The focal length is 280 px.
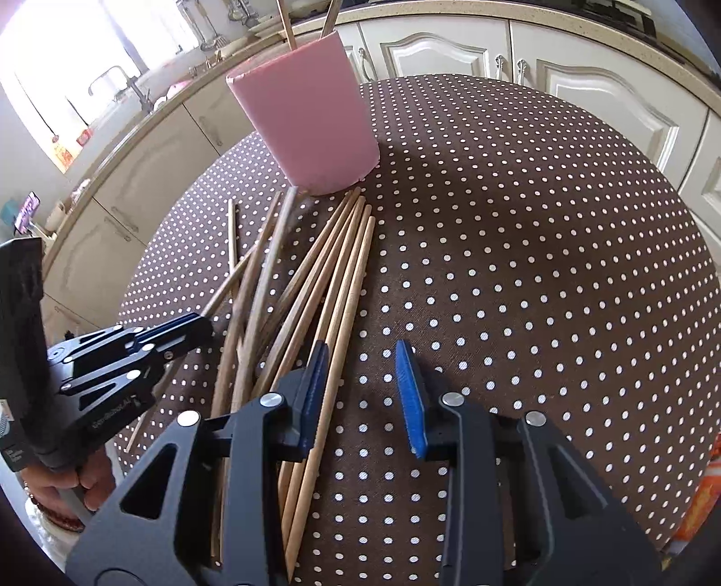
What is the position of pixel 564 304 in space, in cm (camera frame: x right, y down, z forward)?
(10.3, 1.3, 11.3)

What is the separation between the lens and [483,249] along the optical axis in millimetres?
142

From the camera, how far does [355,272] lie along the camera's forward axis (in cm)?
15.3

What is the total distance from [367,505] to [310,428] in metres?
0.063

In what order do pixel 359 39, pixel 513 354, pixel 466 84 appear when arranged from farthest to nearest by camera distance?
pixel 359 39 > pixel 466 84 > pixel 513 354

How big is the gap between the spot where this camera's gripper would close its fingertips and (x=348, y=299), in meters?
0.032

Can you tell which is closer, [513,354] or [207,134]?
[513,354]

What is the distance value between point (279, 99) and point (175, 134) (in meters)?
0.849

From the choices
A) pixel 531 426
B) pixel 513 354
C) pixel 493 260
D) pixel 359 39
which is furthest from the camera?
pixel 359 39

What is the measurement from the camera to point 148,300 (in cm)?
21.3

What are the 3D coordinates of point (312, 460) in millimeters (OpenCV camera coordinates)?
(-23, 85, 109)

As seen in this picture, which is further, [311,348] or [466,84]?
[466,84]

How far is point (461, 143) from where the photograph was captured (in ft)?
0.625

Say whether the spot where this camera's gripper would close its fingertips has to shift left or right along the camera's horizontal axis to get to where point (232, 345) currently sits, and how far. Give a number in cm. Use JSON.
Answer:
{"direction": "left", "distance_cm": 7.7}

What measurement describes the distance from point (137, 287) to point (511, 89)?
46.6 centimetres

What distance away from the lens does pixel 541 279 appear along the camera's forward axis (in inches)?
4.86

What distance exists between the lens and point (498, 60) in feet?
1.208

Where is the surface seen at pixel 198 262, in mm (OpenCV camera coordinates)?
(-141, -14, 211)

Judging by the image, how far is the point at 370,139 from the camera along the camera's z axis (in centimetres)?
18.7

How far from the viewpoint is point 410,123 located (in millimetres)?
223

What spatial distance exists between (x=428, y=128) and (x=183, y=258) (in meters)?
0.252

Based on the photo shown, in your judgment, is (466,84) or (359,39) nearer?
(466,84)

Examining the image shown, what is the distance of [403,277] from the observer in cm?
14.8

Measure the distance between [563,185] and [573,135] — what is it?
8.2cm

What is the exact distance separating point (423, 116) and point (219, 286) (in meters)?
0.230

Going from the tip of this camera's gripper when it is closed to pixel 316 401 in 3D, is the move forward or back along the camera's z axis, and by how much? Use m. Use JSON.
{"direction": "back", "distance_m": 0.043}

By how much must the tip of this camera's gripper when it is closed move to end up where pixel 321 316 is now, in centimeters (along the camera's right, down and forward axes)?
(-2.2, -1.7, 1.7)
